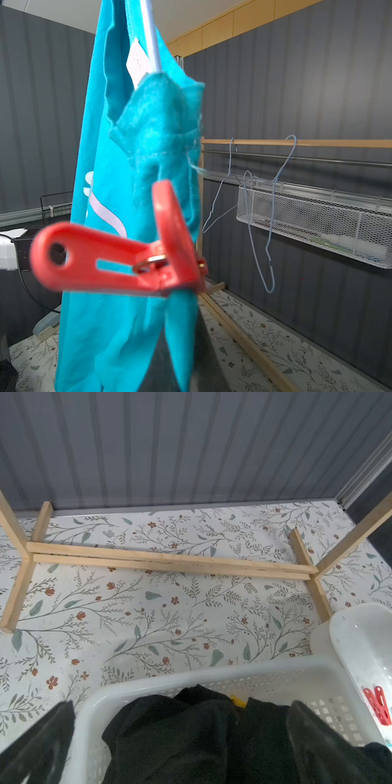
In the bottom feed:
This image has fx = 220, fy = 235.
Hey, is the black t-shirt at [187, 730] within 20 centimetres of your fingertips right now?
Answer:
yes
